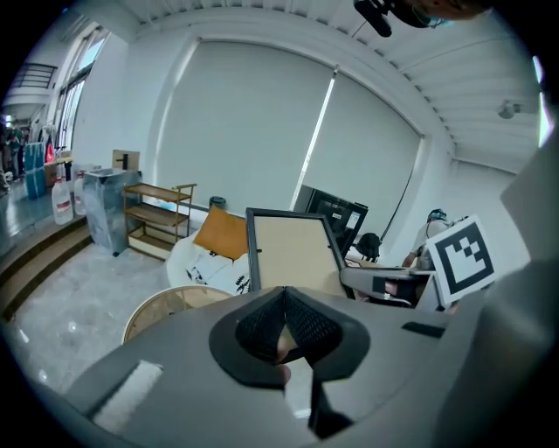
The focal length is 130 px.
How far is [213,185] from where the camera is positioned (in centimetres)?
133.3

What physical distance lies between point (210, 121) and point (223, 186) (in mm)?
719

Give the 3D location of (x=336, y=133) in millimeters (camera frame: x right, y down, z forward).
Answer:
(623, -993, 1250)

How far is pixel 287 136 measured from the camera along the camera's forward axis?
1226 mm

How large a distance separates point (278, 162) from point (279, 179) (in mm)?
188

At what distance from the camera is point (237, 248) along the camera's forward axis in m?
1.11

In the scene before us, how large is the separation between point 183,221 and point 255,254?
1.39 meters

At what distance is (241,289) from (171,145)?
5.378 feet

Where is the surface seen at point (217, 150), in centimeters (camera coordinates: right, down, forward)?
(-65.7, -74.0, 119.8)

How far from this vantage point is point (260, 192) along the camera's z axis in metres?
1.43

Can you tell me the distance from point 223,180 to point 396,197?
8.034 feet

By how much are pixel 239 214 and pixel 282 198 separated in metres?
0.54

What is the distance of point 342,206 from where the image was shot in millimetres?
727

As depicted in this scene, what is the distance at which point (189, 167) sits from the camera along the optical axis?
1215mm

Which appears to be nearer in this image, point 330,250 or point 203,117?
point 330,250

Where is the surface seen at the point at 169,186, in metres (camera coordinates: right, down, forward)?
(-1.309, -0.414, 1.254)

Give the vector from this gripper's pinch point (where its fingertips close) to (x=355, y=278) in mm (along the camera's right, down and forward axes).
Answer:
(93, 23, 46)

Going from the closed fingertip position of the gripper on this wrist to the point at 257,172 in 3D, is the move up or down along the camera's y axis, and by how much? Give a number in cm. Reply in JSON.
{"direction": "up", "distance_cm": 57.8}

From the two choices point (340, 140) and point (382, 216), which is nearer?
point (340, 140)

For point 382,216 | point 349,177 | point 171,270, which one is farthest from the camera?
point 382,216

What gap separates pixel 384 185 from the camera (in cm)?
155.4

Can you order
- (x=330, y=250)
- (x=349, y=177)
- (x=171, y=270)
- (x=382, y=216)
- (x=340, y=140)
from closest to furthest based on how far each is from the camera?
(x=330, y=250), (x=171, y=270), (x=340, y=140), (x=349, y=177), (x=382, y=216)

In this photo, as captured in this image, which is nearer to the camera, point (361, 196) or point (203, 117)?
point (203, 117)

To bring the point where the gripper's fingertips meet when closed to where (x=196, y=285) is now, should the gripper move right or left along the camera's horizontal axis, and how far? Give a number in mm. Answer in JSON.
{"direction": "left", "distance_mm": 440}

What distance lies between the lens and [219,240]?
1086mm

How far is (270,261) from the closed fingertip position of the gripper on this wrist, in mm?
65

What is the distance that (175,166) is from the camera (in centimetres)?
118.1
